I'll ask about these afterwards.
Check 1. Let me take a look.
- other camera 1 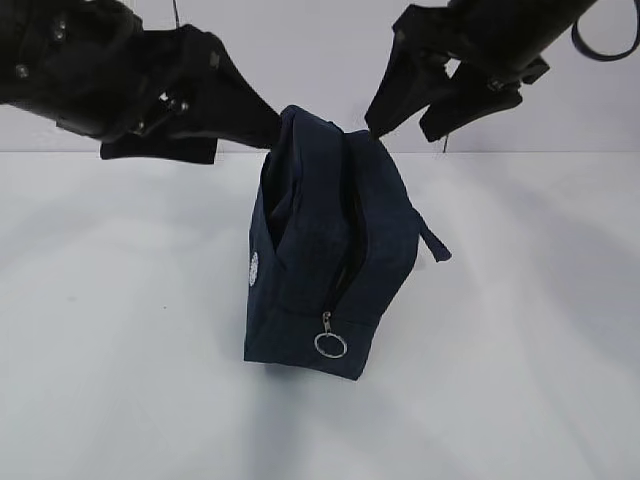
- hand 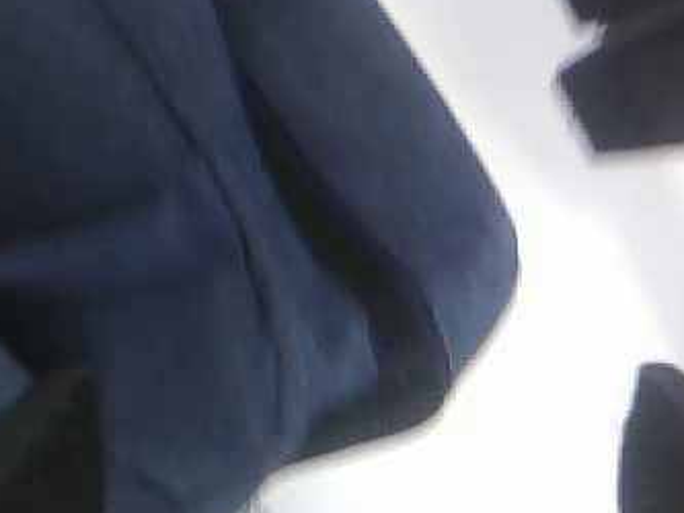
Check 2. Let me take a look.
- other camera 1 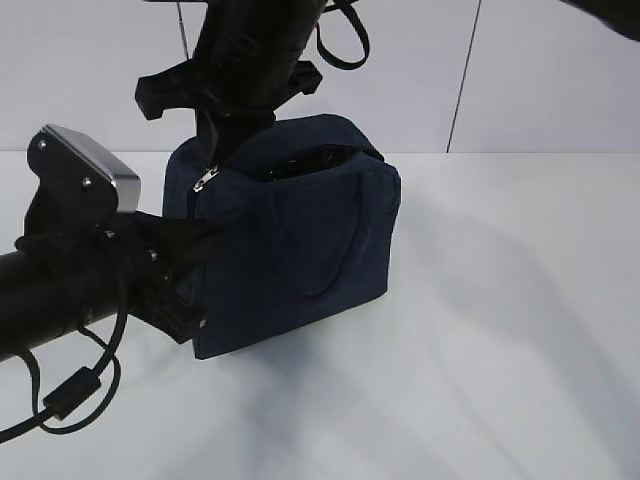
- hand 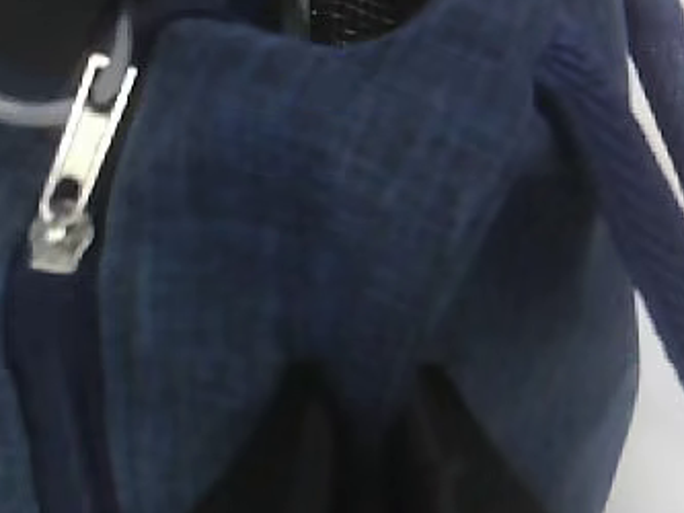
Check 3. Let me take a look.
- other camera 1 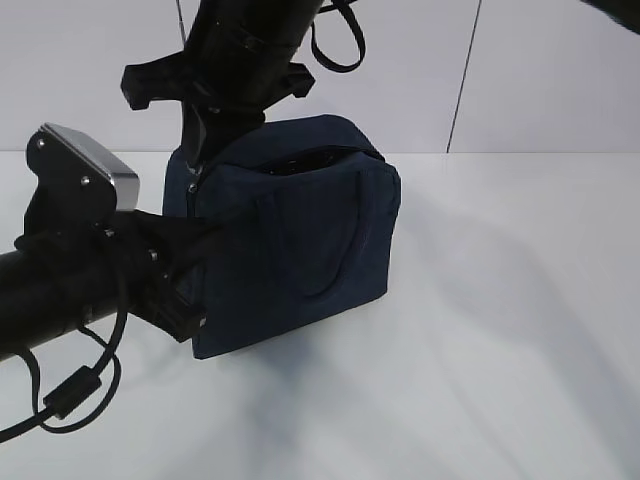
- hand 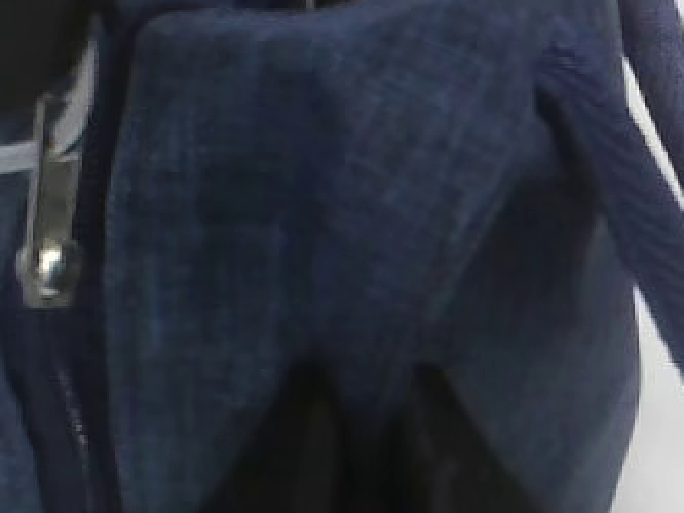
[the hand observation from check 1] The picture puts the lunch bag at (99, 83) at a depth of 20 centimetres.
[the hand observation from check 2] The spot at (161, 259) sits 11 centimetres from the camera.
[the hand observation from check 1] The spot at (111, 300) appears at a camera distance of 22 centimetres.
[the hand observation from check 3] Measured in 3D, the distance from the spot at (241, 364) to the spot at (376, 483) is 2 centimetres.
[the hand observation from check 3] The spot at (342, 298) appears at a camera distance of 11 centimetres.
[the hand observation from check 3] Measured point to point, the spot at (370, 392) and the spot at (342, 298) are 1 centimetre apart.
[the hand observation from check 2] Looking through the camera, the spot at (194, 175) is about 11 centimetres away.
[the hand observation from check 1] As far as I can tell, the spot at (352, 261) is 24 centimetres from the camera.
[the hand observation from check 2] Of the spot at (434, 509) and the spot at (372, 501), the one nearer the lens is the spot at (434, 509).
